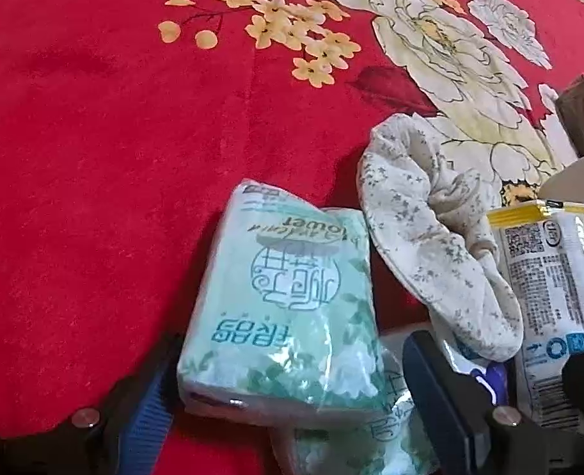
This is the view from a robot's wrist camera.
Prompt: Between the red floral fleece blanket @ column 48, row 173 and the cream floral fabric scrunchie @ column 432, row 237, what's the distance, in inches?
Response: Roughly 6in.

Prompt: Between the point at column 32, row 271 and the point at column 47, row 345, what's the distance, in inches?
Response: Roughly 1in.

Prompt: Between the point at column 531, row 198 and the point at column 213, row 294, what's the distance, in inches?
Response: Roughly 8in.

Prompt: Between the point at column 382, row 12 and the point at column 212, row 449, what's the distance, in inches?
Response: Roughly 12in.

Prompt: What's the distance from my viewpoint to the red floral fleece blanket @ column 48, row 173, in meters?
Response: I'd estimate 0.14m.

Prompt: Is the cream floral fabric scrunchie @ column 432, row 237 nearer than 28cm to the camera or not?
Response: yes

